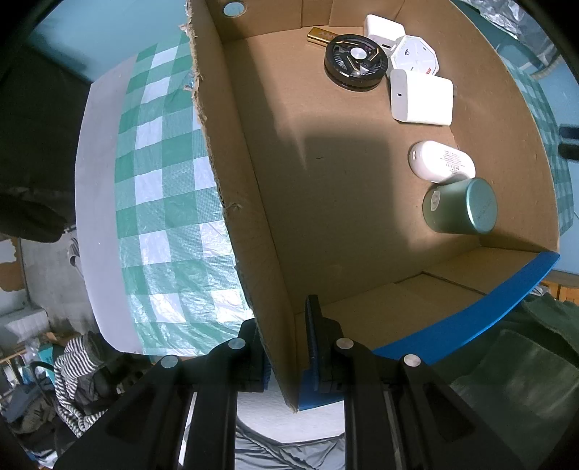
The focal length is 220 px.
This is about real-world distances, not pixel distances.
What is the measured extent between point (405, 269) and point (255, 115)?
0.629 feet

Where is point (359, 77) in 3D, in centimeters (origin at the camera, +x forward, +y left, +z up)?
(14.5, -6.2, 14.4)

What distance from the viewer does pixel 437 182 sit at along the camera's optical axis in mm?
162

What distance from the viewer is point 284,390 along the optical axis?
0.238 ft

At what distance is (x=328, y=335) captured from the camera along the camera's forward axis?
88 mm

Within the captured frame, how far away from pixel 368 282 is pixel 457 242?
10.8cm

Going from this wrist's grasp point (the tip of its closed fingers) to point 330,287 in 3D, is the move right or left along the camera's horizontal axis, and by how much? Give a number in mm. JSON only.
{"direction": "right", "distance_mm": 36}

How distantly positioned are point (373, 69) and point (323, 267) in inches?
7.15

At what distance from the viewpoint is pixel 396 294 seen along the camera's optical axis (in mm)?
153

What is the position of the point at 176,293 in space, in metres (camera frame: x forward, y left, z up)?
(0.183, 0.103, -0.046)

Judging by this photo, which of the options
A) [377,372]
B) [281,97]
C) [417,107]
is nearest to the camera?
[377,372]

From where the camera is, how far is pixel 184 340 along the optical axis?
18.5 centimetres

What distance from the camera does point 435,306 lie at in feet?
0.37

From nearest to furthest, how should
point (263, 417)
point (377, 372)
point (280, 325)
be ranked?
point (377, 372) < point (280, 325) < point (263, 417)

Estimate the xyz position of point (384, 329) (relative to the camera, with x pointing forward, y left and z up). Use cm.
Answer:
(11.2, -5.6, -5.0)

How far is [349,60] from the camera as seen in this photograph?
138 millimetres

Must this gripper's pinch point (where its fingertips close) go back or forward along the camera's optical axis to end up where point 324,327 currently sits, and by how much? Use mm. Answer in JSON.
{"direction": "back", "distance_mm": 37}

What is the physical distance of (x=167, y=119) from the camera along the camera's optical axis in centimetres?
17.4

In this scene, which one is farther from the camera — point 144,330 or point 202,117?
point 144,330

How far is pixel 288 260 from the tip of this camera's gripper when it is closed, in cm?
5.2

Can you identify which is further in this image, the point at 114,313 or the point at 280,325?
the point at 114,313

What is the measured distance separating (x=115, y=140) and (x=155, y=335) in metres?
0.22

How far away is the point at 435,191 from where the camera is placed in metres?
0.16

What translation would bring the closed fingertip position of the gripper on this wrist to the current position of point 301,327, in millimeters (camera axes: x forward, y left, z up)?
(21, -10, -26)

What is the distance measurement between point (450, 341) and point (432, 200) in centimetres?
13.0

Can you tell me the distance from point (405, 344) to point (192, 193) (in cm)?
19.2

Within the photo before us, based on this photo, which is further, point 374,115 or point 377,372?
point 374,115
